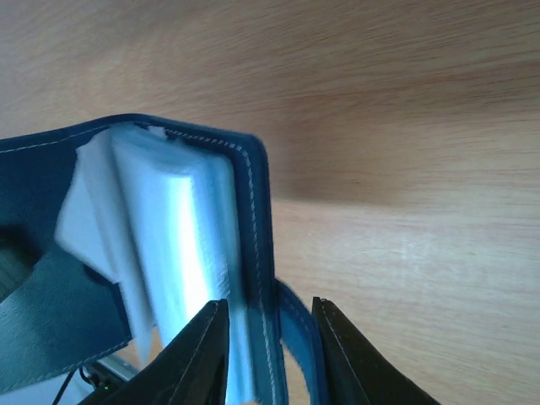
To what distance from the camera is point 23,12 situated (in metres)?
0.276

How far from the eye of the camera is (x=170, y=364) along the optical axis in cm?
6.0

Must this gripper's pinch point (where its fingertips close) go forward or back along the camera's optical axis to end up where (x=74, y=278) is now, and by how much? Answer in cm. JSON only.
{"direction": "forward", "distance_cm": 2.8}

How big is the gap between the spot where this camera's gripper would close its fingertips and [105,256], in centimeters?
6.7

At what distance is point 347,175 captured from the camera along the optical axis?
0.513 feet

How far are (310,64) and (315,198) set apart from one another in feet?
0.212

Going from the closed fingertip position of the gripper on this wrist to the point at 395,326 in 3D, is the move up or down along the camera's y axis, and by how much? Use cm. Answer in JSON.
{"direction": "down", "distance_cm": 3.2}

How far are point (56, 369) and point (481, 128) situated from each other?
192 millimetres

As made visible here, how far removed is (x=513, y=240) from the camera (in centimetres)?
12.5

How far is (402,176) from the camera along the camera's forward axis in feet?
0.463

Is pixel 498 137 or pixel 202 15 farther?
pixel 202 15

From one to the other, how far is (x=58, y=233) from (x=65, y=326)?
1.69 inches

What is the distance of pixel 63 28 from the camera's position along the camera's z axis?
0.250 m

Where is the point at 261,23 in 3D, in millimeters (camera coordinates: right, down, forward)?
(-3, -82, 153)

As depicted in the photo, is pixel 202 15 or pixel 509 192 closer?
pixel 509 192

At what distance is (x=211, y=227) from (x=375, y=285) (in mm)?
110

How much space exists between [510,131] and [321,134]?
7.3 cm

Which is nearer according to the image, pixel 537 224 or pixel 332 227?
pixel 537 224

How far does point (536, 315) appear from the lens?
0.426 feet

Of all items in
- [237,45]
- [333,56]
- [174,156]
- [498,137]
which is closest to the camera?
[174,156]

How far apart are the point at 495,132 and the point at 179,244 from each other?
0.375 ft

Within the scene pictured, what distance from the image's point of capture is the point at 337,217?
168mm

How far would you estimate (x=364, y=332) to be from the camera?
0.186m

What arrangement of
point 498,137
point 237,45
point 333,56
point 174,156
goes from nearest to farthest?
point 174,156, point 498,137, point 333,56, point 237,45

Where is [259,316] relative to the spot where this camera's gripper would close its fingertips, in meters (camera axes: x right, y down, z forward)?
(-0.003, 0.002, 0.005)

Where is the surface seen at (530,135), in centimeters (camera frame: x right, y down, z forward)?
(8.9, -2.2, 11.1)

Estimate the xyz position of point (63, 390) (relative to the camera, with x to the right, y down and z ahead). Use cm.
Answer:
(-31.7, 29.5, 51.0)
